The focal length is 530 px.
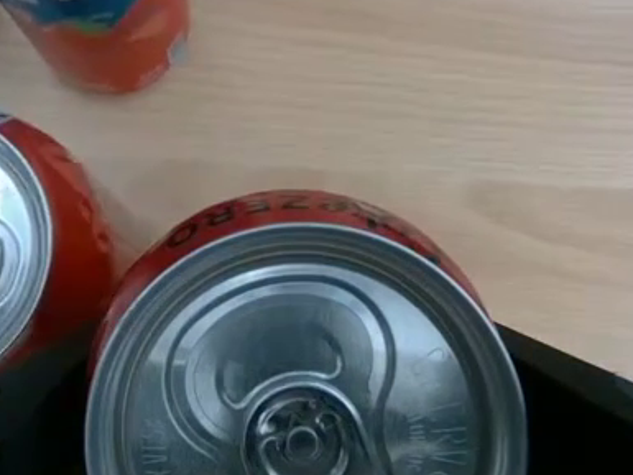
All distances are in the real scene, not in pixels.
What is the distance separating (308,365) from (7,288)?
0.058m

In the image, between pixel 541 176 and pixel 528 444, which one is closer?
pixel 528 444

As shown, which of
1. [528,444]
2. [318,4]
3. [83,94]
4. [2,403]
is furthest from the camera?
[318,4]

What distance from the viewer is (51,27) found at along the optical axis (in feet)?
0.515

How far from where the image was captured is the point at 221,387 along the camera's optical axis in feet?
0.236

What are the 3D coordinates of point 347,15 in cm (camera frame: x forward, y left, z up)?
(24.3, -1.3, 10.0)

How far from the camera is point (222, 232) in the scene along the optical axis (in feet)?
0.234

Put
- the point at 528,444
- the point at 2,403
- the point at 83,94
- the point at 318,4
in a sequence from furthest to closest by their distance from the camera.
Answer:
the point at 318,4 → the point at 83,94 → the point at 528,444 → the point at 2,403

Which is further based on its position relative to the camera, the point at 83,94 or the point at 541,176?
the point at 541,176

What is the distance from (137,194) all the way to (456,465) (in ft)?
0.576

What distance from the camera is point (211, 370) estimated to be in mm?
72

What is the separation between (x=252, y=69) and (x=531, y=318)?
0.160 metres

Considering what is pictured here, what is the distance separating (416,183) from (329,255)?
0.172m

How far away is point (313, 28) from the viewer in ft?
0.787

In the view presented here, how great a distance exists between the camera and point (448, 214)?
0.783ft

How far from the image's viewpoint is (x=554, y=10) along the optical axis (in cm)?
26.1

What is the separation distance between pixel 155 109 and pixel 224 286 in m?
0.174

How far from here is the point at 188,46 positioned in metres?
0.229

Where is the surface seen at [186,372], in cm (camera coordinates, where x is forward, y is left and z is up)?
(7.1, 1.8, -1.8)

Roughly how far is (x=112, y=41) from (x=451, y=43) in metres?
0.152

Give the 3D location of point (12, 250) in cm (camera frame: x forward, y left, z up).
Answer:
(9.2, 5.6, -0.2)

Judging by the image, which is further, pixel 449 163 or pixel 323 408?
pixel 449 163

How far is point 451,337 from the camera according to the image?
0.253ft
